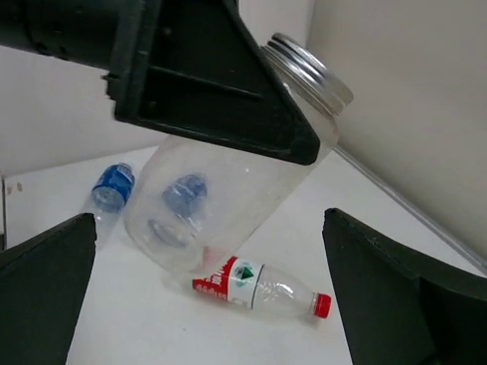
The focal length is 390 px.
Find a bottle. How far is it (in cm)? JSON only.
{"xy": [251, 284], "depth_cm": 53.1}
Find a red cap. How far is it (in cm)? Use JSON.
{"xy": [322, 299], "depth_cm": 52.9}
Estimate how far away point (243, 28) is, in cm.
16.2
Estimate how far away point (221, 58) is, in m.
0.168
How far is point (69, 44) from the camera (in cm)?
20.3
